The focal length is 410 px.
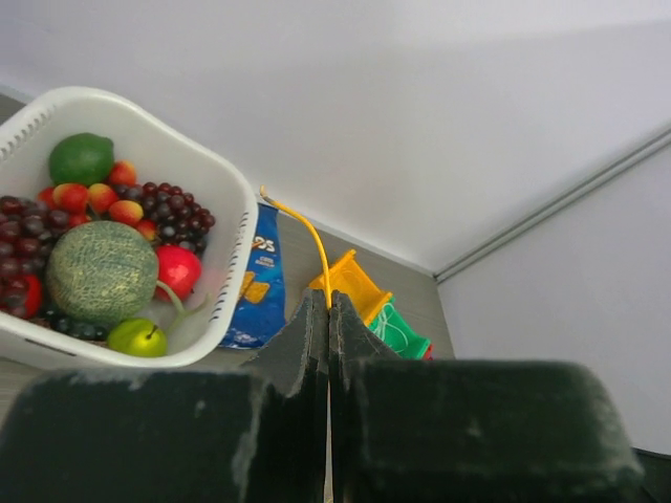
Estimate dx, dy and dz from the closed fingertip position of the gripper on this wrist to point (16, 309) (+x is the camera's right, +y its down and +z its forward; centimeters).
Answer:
(-31.3, 3.7, 25.3)

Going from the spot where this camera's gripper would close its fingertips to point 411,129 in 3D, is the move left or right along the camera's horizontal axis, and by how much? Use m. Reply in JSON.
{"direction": "right", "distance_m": 0.144}

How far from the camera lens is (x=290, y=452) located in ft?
0.18

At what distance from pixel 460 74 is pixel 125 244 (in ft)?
1.90

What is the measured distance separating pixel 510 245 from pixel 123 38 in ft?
3.01

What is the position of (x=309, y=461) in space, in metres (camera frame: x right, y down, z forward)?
(-0.004, 0.033, 0.064)

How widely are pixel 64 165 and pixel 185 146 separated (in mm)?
154

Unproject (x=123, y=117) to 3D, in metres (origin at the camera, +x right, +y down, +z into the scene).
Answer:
(-0.290, -0.185, 0.555)

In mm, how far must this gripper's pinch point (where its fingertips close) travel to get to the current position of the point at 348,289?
718

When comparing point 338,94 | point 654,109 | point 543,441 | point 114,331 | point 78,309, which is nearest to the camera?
point 543,441

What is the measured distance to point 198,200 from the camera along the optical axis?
2.112ft

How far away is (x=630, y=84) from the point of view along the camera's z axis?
2.399 feet

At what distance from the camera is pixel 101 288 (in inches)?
17.36

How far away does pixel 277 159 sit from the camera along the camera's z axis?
798mm

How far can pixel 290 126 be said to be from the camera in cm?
73.9

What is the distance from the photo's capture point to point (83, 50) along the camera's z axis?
60.1cm

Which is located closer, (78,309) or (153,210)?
(78,309)

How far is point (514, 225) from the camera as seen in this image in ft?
3.35

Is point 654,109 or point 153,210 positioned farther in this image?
point 654,109

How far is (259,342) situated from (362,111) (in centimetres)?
43.1

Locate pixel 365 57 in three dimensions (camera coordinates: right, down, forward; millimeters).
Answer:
(46, -312, 650)

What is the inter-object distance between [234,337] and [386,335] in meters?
0.36

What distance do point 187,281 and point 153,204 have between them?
4.94 inches

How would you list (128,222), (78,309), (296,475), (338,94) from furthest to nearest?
(338,94), (128,222), (78,309), (296,475)

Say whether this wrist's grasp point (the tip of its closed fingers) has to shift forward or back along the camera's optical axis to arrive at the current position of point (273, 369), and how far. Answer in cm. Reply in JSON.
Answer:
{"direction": "back", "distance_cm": 7.0}

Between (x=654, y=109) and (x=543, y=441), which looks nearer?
(x=543, y=441)

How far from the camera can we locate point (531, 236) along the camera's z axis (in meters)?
1.00
